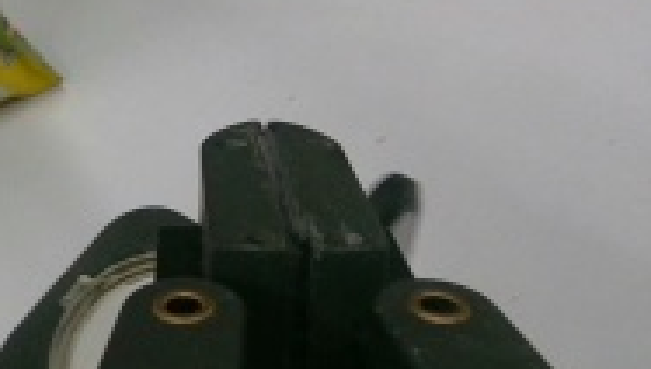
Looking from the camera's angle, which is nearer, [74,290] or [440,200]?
[74,290]

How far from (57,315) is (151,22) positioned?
0.229 meters

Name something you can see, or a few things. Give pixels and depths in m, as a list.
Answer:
- black flip lid [67,335]: 0.205 m

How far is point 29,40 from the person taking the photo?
0.404 metres

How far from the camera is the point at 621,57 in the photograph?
34.2 cm

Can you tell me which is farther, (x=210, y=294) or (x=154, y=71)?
(x=154, y=71)

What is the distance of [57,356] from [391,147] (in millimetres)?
175

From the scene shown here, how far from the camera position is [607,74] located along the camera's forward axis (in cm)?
33.9

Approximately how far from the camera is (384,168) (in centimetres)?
32.4

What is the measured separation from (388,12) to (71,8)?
18.0cm

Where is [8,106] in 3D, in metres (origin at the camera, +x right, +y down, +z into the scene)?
(-0.166, -0.041, 0.375)

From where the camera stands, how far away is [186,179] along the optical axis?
0.333m

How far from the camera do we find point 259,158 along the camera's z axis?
0.104 m

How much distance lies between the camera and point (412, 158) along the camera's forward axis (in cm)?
32.5

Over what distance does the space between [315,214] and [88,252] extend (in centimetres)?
14.6

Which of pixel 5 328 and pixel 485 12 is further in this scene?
pixel 485 12

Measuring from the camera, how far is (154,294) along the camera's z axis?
0.242ft

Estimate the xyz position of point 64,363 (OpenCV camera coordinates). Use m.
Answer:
(-0.071, 0.049, 0.201)
